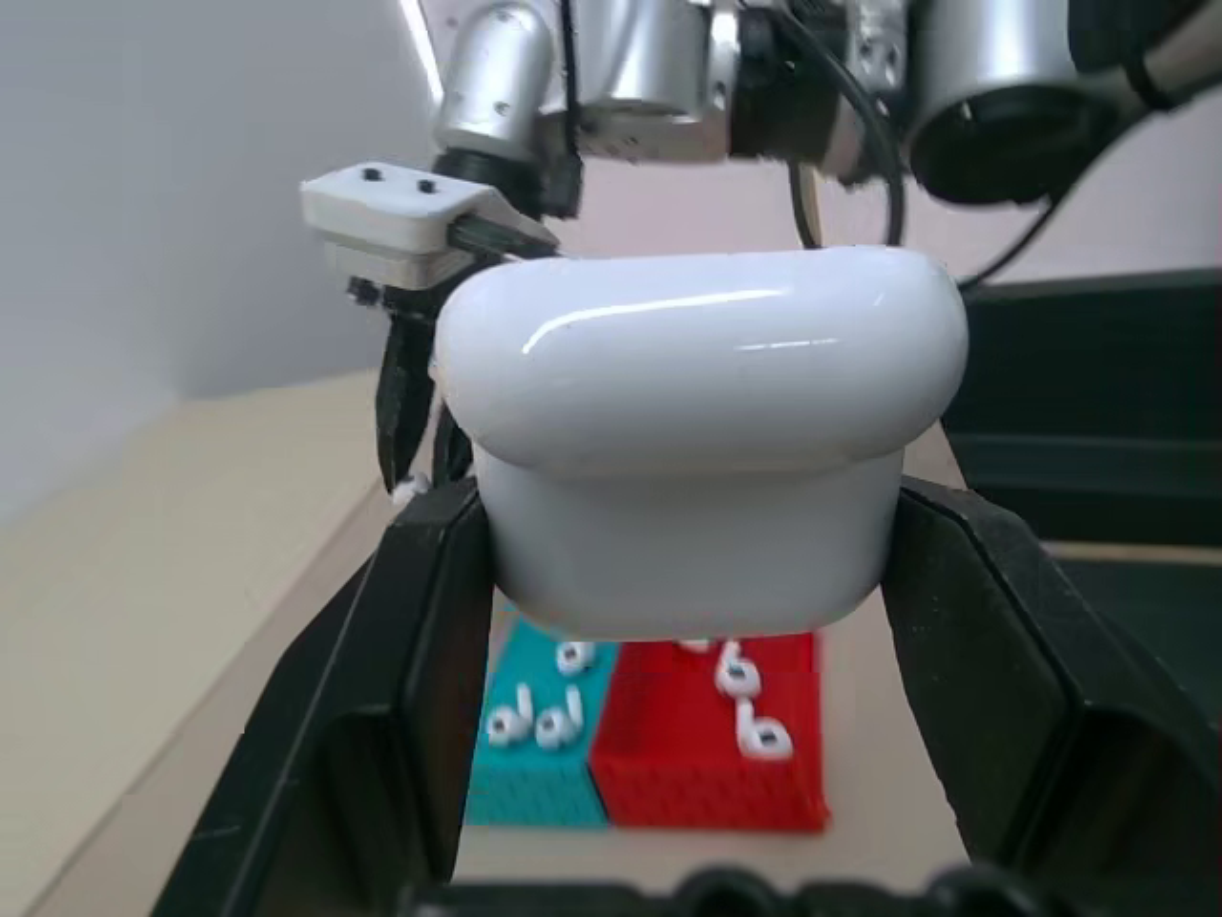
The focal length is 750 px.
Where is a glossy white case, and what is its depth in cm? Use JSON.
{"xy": [690, 425], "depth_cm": 7.3}
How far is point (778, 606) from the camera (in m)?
0.091
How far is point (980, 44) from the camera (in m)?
0.258
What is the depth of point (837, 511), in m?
0.085
